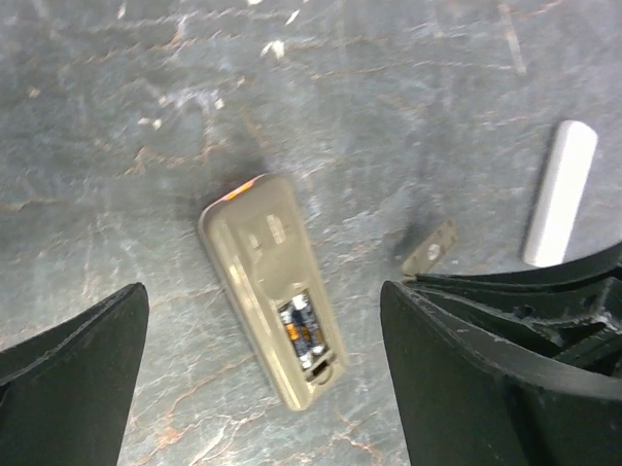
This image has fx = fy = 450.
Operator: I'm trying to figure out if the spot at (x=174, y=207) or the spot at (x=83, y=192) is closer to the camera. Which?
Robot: spot at (x=83, y=192)
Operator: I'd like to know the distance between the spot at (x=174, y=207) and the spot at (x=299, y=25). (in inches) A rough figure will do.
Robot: 4
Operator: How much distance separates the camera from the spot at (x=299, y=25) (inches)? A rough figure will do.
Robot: 9
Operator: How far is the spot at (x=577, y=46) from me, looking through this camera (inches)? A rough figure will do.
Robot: 17
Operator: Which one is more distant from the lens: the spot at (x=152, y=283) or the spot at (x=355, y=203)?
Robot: spot at (x=355, y=203)
